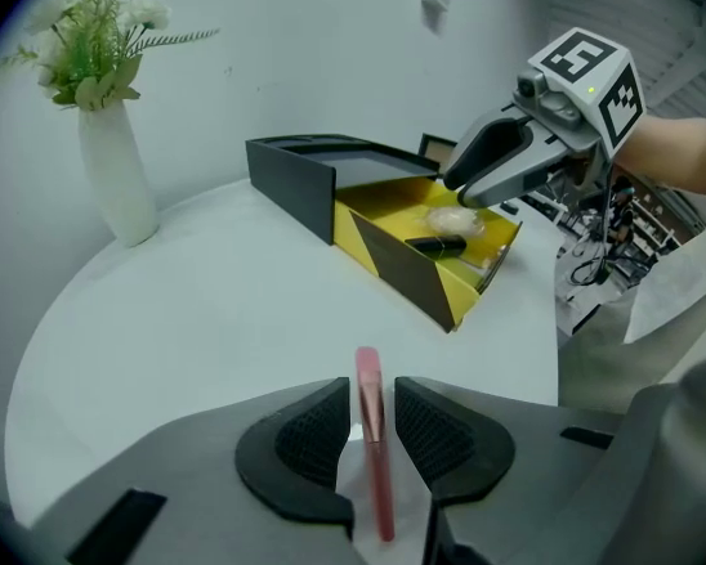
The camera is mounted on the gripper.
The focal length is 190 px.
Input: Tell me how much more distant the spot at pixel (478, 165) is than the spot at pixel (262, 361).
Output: about 49 millimetres
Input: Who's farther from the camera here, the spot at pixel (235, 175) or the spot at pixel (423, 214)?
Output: the spot at pixel (235, 175)
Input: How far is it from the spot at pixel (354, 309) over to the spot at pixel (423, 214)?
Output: about 205 millimetres
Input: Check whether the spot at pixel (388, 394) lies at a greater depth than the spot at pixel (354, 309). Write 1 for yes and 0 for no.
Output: 0
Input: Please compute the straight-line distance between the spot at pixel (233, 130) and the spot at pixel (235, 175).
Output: about 89 millimetres
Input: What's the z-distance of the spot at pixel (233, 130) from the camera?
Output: about 287 millimetres
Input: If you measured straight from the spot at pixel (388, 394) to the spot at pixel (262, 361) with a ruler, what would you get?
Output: about 86 millimetres
